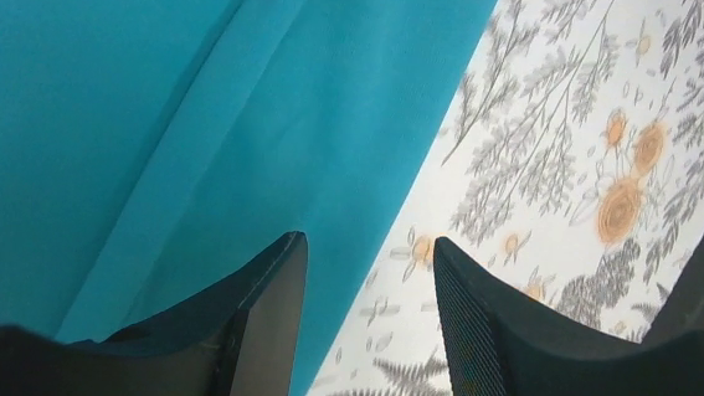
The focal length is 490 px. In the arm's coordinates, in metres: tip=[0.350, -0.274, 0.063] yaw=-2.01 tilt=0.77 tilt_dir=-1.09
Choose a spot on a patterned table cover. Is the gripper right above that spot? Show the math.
Patterned table cover: pixel (616, 101)
Where the gripper would land: (307, 204)
Offset right in the image ≈ 0.183 m
Offset up in the image ≈ 0.029 m
Image right, in the arm's axes = (cos(yaw), sin(yaw)) = (cos(-2.01), sin(-2.01)) = (-0.425, -0.905)
Image up, in the arm's axes = (-sin(yaw), cos(yaw)) = (0.905, -0.425)
Move = offset right * image right + offset up * image up = 0.183 * (-0.425, -0.905) + 0.029 * (0.905, -0.425) = (-0.052, -0.178) m
Target = tip + move = (0.350, -0.274) + (-0.052, -0.178) = (0.298, -0.452) m
Distance to move = sqrt((-0.052)^2 + (-0.178)^2) = 0.185 m
Lined up (within 0.02 m)? 0.185 >= 0.02, so no
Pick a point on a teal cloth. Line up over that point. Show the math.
Teal cloth: pixel (219, 77)
Where the gripper would land: (307, 204)
Offset right in the image ≈ -0.030 m
Offset up in the image ≈ 0.049 m
Image right, in the arm's axes = (cos(yaw), sin(yaw)) = (cos(-2.01), sin(-2.01)) = (-0.425, -0.905)
Image up, in the arm's axes = (-sin(yaw), cos(yaw)) = (0.905, -0.425)
Move = offset right * image right + offset up * image up = -0.030 * (-0.425, -0.905) + 0.049 * (0.905, -0.425) = (0.057, 0.006) m
Target = tip + move = (0.350, -0.274) + (0.057, 0.006) = (0.407, -0.268) m
Distance to move = sqrt(0.057^2 + 0.006^2) = 0.057 m
Already lined up (within 0.02 m)? 0.057 >= 0.02, so no
